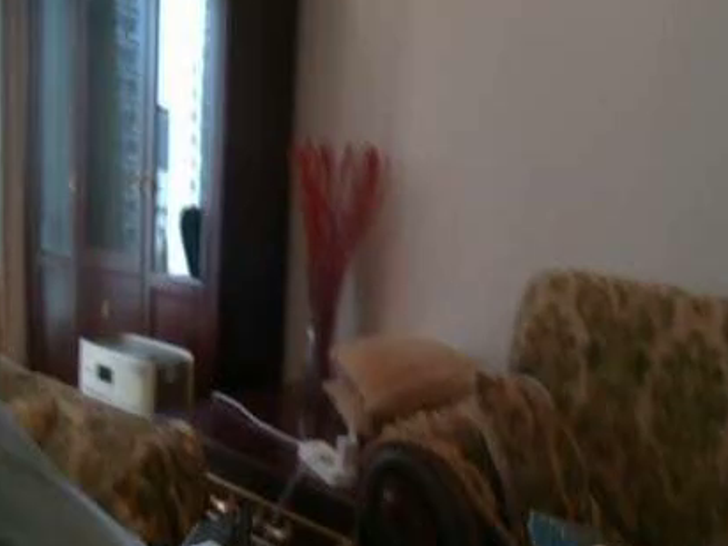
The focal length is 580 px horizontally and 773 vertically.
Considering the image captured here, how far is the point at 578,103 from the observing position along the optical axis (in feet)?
6.417

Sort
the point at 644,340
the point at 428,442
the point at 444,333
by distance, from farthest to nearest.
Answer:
the point at 444,333 > the point at 644,340 > the point at 428,442

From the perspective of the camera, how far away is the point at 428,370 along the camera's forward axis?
1796mm

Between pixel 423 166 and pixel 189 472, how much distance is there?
56.67 inches

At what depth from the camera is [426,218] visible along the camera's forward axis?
7.388 ft

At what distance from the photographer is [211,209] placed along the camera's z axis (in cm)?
230.7

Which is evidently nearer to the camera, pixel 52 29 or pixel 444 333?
pixel 444 333

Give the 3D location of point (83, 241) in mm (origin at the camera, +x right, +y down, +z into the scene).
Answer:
(-1402, -117, 2853)

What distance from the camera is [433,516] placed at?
119.7 centimetres

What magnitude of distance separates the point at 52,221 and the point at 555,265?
100.37 inches

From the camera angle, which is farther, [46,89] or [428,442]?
[46,89]

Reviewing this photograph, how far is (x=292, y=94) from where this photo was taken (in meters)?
2.595

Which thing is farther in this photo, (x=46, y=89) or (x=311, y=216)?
(x=46, y=89)

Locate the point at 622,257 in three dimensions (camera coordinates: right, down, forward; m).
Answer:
(0.830, -0.036, 1.860)

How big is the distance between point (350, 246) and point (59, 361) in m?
1.742

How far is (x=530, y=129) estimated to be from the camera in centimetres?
204.2

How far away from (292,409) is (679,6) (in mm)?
1572

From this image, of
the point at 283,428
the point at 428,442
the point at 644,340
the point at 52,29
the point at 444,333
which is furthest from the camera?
the point at 52,29

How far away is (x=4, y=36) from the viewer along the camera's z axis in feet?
9.985

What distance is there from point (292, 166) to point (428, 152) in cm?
67.1

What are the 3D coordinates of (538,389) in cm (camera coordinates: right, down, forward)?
(42.8, 21.7, 140.9)

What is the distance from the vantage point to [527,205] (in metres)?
2.038

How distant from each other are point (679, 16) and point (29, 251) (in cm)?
319.6
